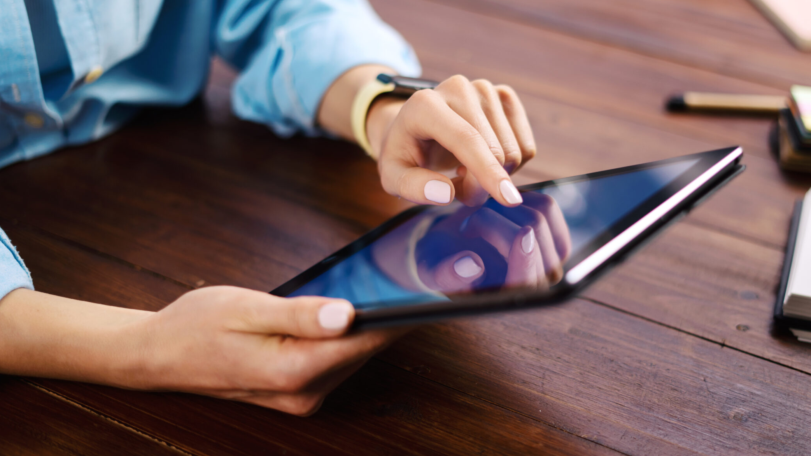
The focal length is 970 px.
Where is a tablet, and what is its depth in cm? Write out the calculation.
Location: (510, 242)
Endpoints: (275, 294), (741, 170)
Apparent size = √((741 − 275)² + (294 − 170)²) = 482 px
True size ≈ 22.9 cm
Distance from the camera = focal length × true size ÷ apparent size = 970 × 22.9 ÷ 482 = 46.1 cm
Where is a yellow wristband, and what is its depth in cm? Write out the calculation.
Location: (365, 108)
Endpoints: (357, 143), (377, 78)
Apparent size = √((377 − 357)² + (143 − 78)²) = 68 px
True size ≈ 4.2 cm
Distance from the camera = focal length × true size ÷ apparent size = 970 × 4.2 ÷ 68 = 59.9 cm
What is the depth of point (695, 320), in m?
0.51
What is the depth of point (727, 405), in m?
0.46
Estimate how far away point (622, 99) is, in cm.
70.4
